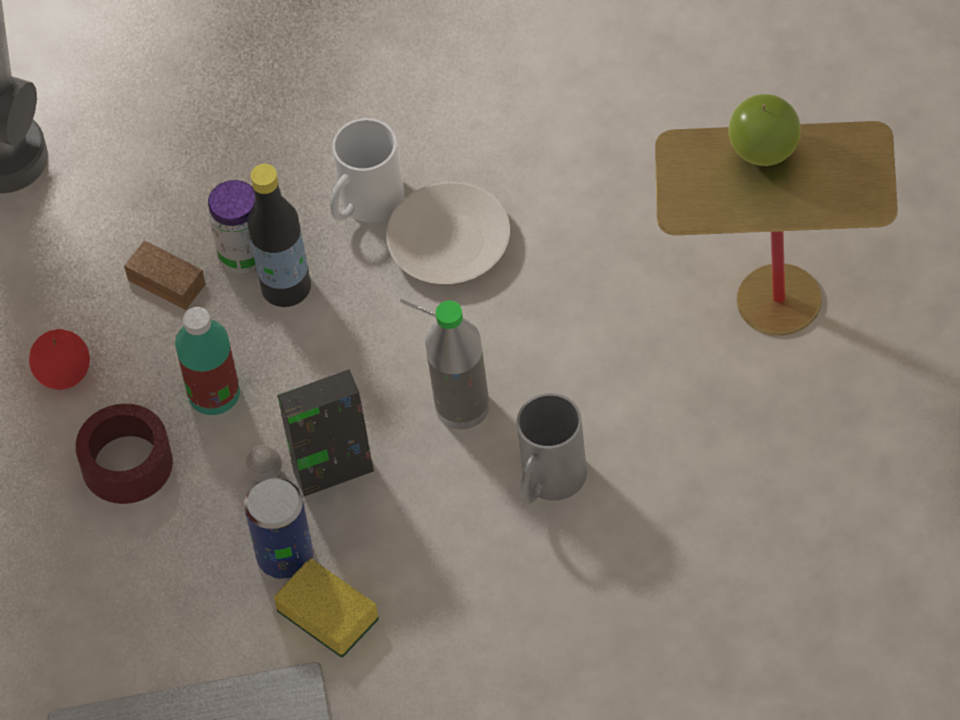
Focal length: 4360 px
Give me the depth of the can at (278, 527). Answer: 4.85 meters
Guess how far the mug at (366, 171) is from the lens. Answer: 5.12 meters
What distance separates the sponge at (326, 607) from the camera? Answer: 4.89 meters
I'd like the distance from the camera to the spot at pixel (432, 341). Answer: 4.92 meters
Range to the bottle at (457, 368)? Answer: 4.93 meters
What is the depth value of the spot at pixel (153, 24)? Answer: 5.39 meters
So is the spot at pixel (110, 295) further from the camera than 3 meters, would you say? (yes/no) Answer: Yes
